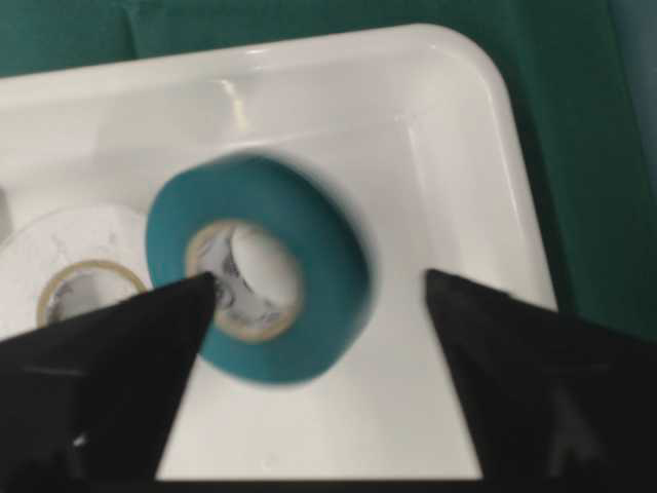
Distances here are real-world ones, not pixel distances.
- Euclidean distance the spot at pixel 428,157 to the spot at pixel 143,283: 0.13 meters.
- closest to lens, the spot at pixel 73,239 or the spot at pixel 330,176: The spot at pixel 73,239.
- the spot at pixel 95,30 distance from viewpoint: 0.25 meters.
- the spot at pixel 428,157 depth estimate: 0.28 meters.
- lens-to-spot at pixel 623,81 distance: 0.30 meters.
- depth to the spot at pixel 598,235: 0.29 meters.
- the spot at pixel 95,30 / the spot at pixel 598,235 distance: 0.23 meters.
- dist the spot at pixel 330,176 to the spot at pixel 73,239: 0.10 meters.
